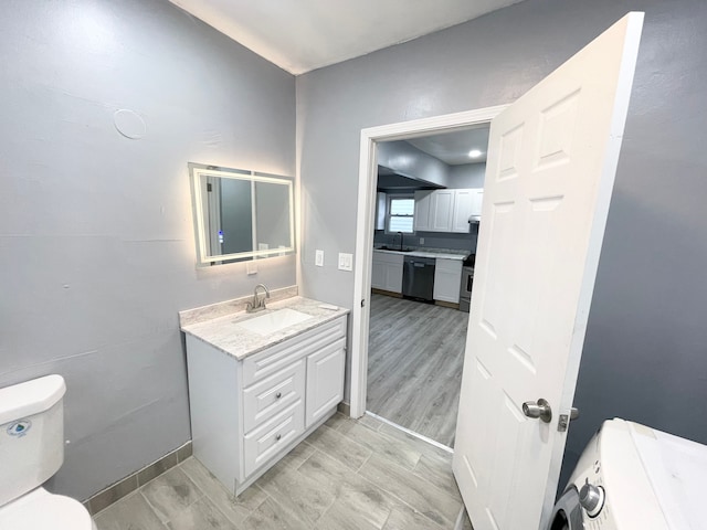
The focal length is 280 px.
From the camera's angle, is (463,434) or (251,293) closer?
(463,434)

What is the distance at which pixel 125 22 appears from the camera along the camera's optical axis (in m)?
1.27

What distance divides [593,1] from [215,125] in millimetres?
1870

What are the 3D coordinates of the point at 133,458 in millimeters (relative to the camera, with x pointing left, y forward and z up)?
(1167, 1499, -1027)

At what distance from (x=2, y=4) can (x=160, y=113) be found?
0.53m

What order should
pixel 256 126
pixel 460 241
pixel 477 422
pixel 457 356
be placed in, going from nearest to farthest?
1. pixel 477 422
2. pixel 256 126
3. pixel 457 356
4. pixel 460 241

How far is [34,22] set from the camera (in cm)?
107

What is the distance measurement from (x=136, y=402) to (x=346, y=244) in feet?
4.85

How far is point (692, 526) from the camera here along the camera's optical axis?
0.58 m

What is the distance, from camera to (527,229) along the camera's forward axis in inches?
41.1

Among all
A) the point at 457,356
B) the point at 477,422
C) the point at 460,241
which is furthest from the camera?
the point at 460,241

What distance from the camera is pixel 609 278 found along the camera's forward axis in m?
1.22

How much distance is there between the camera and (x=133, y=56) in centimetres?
131

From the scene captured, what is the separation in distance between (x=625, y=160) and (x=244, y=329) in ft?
6.45

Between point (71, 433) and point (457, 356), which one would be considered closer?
point (71, 433)

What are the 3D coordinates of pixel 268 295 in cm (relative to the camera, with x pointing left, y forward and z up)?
(61, 205, -22)

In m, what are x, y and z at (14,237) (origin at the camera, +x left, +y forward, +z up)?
(1.31, 1.09, 0.10)

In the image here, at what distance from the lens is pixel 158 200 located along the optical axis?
57.2 inches

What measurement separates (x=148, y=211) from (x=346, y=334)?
1.41 m

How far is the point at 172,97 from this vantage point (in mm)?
1462

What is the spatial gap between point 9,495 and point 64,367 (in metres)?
0.44

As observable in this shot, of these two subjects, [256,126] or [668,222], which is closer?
[668,222]

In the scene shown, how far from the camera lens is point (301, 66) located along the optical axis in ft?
6.41
